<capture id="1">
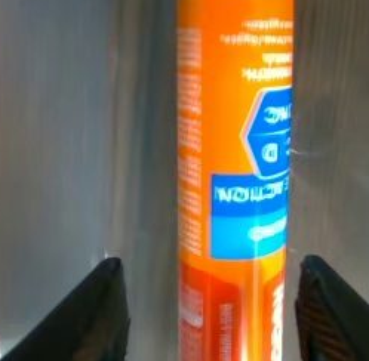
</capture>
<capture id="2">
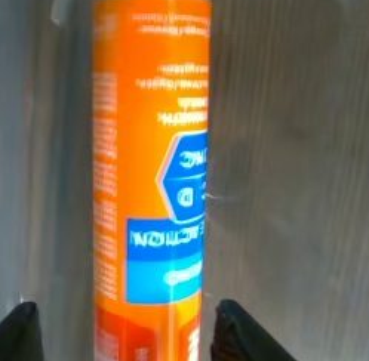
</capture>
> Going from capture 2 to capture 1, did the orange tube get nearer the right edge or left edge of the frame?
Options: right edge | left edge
right edge
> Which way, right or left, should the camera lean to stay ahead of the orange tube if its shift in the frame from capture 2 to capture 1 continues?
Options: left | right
right
